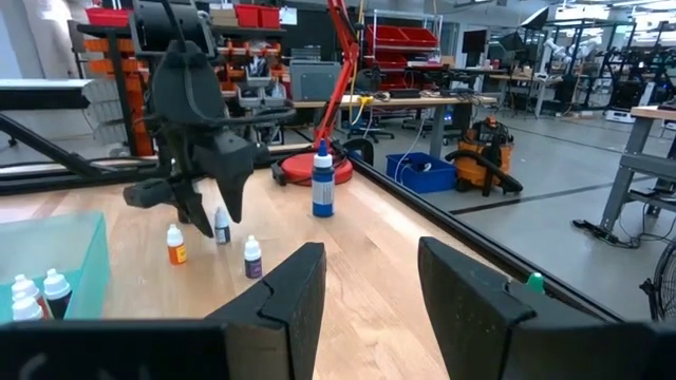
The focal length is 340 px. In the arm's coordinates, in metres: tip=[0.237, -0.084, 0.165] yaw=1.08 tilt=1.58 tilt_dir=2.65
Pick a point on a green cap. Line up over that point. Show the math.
Green cap: at (533, 276)
Going straight down, the gripper lands: below the image
Gap right in the image ≈ 0.106 m
Gap up in the image ≈ 0.076 m
Image right, in the arm's axes = (cos(yaw), sin(yaw)) = (cos(1.08), sin(1.08)) = (0.471, 0.882)
Image up, in the arm's axes = (-sin(yaw), cos(yaw)) = (-0.882, 0.471)
Move = gap right × image right + gap up × image up = 0.106 × (0.471, 0.882) + 0.076 × (-0.882, 0.471) = (-0.017, 0.129) m
New position = tip + move = (0.237, -0.084) + (-0.017, 0.129) = (0.220, 0.045) m
Length of the move = √((-0.017)² + 0.129²) = 0.130 m
Lined up already (within 0.02 m)? 0.130 ≥ 0.02, so no
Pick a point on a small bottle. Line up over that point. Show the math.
Small bottle: at (174, 236)
Going straight down, the gripper lands: below the image
Gap right in the image ≈ -0.201 m
Gap up in the image ≈ 0.262 m
Image right, in the arm's axes = (cos(yaw), sin(yaw)) = (cos(1.08), sin(1.08)) = (0.471, 0.882)
Image up, in the arm's axes = (-sin(yaw), cos(yaw)) = (-0.882, 0.471)
Move = gap right × image right + gap up × image up = -0.201 × (0.471, 0.882) + 0.262 × (-0.882, 0.471) = (-0.326, -0.054) m
New position = tip + move = (0.237, -0.084) + (-0.326, -0.054) = (-0.089, -0.138) m
Length of the move = √((-0.326)² + (-0.054)²) = 0.330 m
Lined up already (within 0.02 m)? 0.330 ≥ 0.02, so no
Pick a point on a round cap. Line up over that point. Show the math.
Round cap: at (57, 286)
Going straight down, the gripper lands: below the image
Gap right in the image ≈ -0.264 m
Gap up in the image ≈ 0.163 m
Image right, in the arm's axes = (cos(yaw), sin(yaw)) = (cos(1.08), sin(1.08)) = (0.471, 0.882)
Image up, in the arm's axes = (-sin(yaw), cos(yaw)) = (-0.882, 0.471)
Move = gap right × image right + gap up × image up = -0.264 × (0.471, 0.882) + 0.163 × (-0.882, 0.471) = (-0.268, -0.156) m
New position = tip + move = (0.237, -0.084) + (-0.268, -0.156) = (-0.031, -0.240) m
Length of the move = √((-0.268)² + (-0.156)²) = 0.310 m
Lined up already (within 0.02 m)? 0.310 ≥ 0.02, so no
